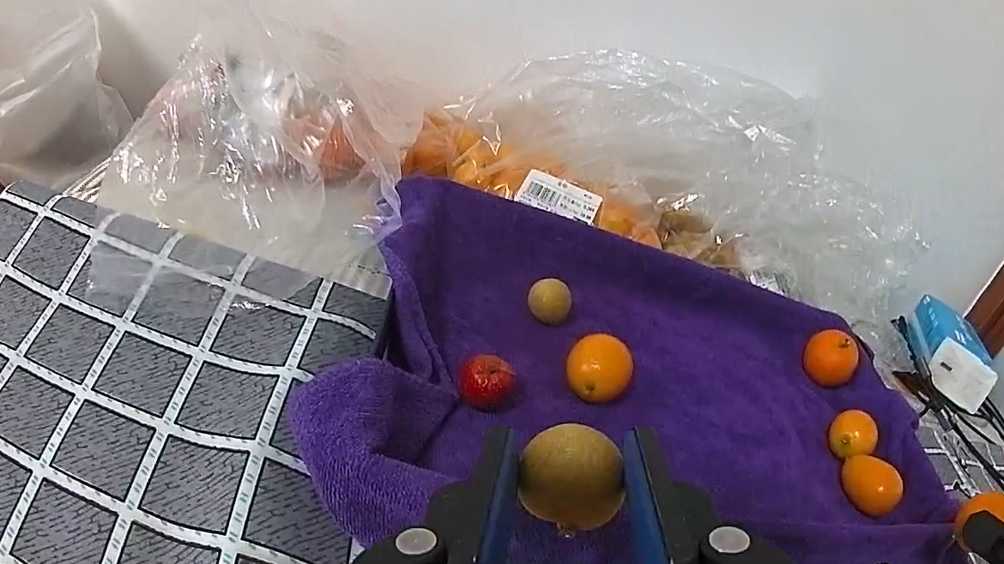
Pushing the purple towel at x=722, y=387 to the small greenish-brown fruit at x=570, y=464 moves it, in depth from the camera, closer
The horizontal direction the small red fruit at x=484, y=379 must move in the image to reach the small orange at x=870, y=483 is right.
From the camera's view, relative to the small greenish-brown fruit at x=570, y=464, the purple towel at x=722, y=387 is on the right.
The vertical direction in the picture that takes the small orange at x=870, y=483 to the small red fruit at x=484, y=379 is up.
